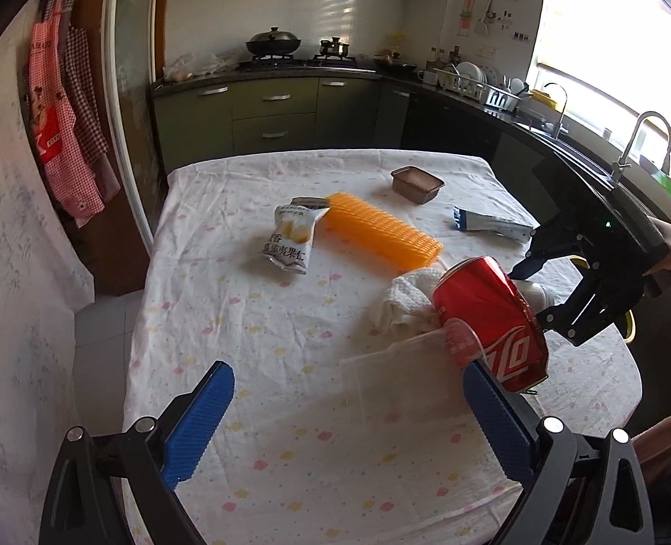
**Question:** Calculate the distance from the spot at (487, 235) to the spot at (325, 223). Measure in inches. Roughly is fine. Write numbers in words.
**Answer:** Nine inches

**Question:** What distance is the spot at (432, 417) from the camera at (inches)? Roughly is fine. Write numbers in words.
**Answer:** Seven inches

**Question:** If I'm looking through this camera, how far away is the spot at (406, 431) (inches)? Roughly is fine. Write numbers in words.
**Answer:** Seven inches

**Question:** What's the z-distance of the spot at (487, 235) from the camera (inches)? Roughly is fine. Write numbers in words.
**Answer:** Fourteen inches

